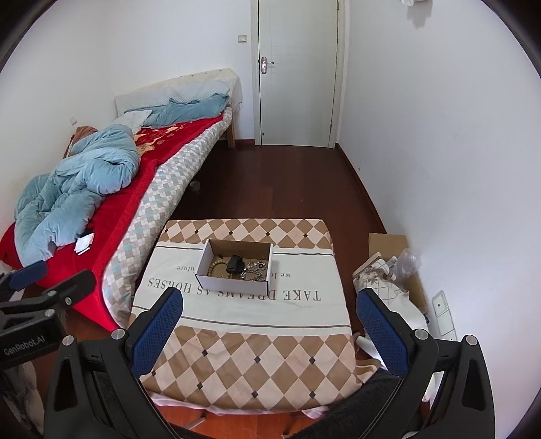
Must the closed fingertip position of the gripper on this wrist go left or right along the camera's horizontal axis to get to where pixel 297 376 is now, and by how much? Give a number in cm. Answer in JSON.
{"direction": "right", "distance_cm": 5.9}

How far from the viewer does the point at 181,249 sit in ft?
2.037

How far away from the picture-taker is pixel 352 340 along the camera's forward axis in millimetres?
418

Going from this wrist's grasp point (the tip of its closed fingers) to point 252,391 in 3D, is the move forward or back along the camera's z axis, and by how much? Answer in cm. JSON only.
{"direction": "forward", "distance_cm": 21.1}

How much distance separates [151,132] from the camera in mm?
1539

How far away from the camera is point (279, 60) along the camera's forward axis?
157.9 cm

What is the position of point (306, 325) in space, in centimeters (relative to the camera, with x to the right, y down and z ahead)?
(9.0, 22.7, 45.4)

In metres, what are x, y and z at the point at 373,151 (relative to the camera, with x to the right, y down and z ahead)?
(0.767, -0.573, 1.313)

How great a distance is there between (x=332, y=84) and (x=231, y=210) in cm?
168.4

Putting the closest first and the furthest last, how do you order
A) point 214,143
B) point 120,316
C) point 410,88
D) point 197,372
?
point 197,372
point 120,316
point 410,88
point 214,143

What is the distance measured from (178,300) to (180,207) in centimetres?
154.8

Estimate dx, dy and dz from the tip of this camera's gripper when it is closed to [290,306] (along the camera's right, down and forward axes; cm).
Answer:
(5.2, 15.4, 36.3)

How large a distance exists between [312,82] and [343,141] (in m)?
0.721

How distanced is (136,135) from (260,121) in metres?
1.321

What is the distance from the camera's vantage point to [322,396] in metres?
0.326

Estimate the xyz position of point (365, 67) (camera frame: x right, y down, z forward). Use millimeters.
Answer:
(781, -1320, 1173)

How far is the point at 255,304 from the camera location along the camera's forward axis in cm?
49.6

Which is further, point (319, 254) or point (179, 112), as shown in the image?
point (179, 112)

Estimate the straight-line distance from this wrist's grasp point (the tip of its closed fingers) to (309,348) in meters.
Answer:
0.377

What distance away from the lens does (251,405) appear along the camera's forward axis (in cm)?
31.8

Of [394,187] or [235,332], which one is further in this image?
[394,187]

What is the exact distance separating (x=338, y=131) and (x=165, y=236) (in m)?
2.183

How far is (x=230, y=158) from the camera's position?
205.7cm

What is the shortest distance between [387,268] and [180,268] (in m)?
0.827

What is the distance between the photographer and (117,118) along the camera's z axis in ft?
5.782

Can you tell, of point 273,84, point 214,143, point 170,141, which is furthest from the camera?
point 273,84

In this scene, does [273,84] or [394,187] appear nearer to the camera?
[394,187]
